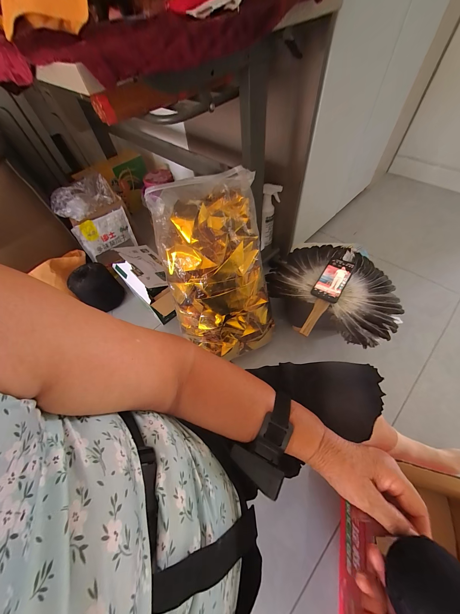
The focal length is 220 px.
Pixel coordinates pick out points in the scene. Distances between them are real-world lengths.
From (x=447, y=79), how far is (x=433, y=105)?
3.48 inches

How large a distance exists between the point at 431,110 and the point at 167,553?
1848mm

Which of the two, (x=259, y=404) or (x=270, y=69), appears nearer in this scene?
(x=259, y=404)

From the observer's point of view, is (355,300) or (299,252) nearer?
(355,300)

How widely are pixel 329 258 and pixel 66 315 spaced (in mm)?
712

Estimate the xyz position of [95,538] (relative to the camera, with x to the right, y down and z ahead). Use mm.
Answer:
(-92, 158, 153)

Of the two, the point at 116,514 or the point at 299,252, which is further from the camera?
the point at 299,252

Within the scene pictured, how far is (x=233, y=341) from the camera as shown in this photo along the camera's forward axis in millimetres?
676

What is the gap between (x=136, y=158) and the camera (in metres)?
1.168

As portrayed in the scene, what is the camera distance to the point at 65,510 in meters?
0.153

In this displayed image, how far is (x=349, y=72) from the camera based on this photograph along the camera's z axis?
2.172ft

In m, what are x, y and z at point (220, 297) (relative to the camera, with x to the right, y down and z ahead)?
(-0.024, -0.025, 0.566)

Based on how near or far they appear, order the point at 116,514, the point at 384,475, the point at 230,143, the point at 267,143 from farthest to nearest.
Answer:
the point at 230,143 > the point at 267,143 > the point at 384,475 > the point at 116,514

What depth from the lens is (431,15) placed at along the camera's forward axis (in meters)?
0.727

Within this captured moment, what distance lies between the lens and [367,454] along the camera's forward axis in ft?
0.840

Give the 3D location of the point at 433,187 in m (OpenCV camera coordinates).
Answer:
(1.100, -0.645, 1.212)

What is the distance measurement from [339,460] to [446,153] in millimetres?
1698

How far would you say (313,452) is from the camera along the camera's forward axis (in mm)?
262

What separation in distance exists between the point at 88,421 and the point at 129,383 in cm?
4.7

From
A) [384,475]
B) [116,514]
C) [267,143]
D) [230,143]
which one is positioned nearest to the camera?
[116,514]

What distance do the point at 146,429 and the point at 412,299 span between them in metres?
0.975

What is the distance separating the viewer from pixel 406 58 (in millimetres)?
764

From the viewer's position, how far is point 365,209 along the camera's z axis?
1246mm
